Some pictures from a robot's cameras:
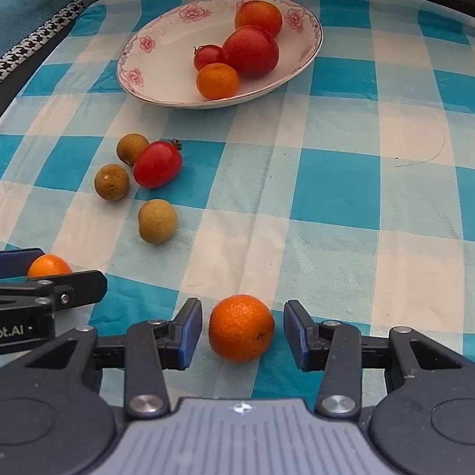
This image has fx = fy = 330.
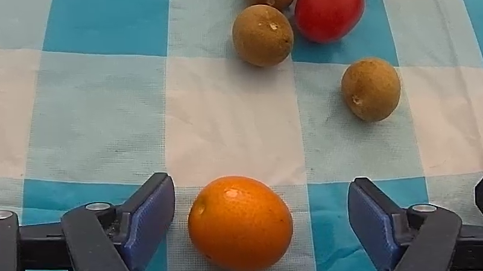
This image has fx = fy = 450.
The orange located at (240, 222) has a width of 0.035 m.
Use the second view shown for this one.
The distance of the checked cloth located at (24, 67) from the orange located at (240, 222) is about 0.116 m.
